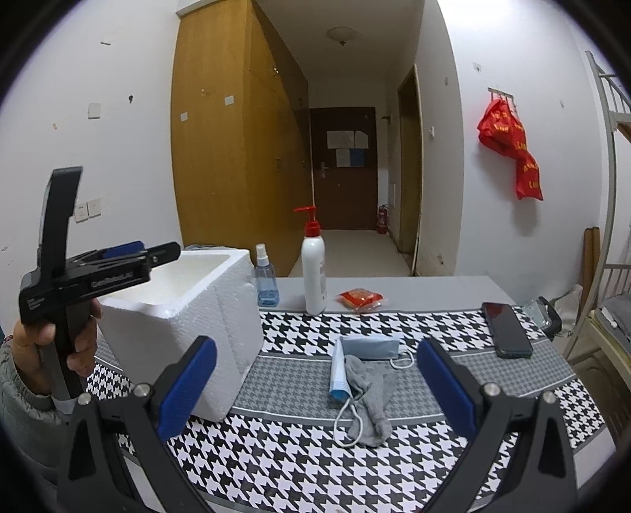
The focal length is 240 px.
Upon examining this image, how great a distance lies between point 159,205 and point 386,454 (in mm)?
1694

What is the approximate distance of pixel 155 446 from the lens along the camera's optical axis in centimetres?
4.0

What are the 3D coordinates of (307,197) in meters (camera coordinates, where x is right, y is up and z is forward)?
(-0.117, 1.019, 3.396)

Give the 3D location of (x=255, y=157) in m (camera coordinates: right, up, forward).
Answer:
(-0.409, 0.748, 1.479)

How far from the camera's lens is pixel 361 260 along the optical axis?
273.8 cm

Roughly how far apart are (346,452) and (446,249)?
152.7 cm

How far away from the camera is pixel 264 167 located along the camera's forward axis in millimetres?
1666

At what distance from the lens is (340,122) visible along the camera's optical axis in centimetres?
332.4

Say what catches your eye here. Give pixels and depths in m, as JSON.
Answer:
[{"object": "grey sock", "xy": [373, 399], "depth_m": 0.238}, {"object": "blue face mask", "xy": [371, 347], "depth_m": 0.325}, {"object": "black phone", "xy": [507, 330], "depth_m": 0.329}, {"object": "red packet", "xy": [361, 298], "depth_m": 0.463}, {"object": "spray bottle", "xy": [265, 280], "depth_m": 0.483}, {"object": "pump bottle", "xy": [314, 268], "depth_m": 0.423}]

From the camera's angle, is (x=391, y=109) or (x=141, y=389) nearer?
(x=141, y=389)

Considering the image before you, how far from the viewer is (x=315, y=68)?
2588 mm

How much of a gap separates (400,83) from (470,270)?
2.253m

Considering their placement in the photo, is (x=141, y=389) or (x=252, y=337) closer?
(x=141, y=389)

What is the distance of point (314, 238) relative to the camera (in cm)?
42.1

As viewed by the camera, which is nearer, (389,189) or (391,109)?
(391,109)

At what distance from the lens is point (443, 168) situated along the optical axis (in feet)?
4.478

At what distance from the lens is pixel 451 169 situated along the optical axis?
1247 millimetres

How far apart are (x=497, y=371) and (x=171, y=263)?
1.766 feet
